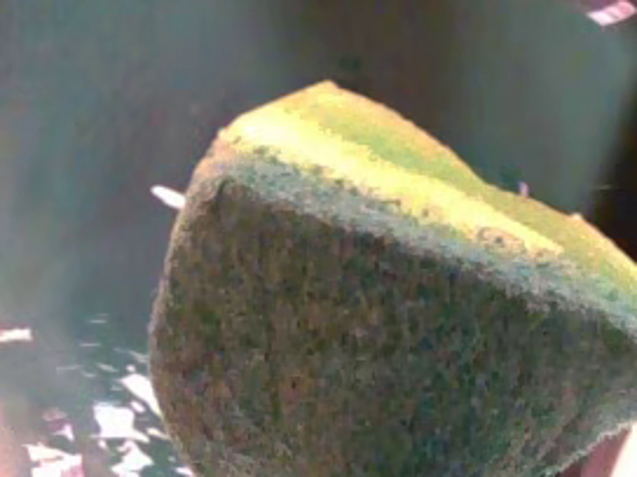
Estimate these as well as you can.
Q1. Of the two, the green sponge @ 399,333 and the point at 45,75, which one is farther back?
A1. point at 45,75

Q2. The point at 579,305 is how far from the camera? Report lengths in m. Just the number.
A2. 0.078

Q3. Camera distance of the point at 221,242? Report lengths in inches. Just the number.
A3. 3.4

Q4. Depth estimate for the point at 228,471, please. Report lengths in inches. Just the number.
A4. 3.8

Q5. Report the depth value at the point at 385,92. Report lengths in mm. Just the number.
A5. 220

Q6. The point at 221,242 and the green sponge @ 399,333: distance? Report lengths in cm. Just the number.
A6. 2.3

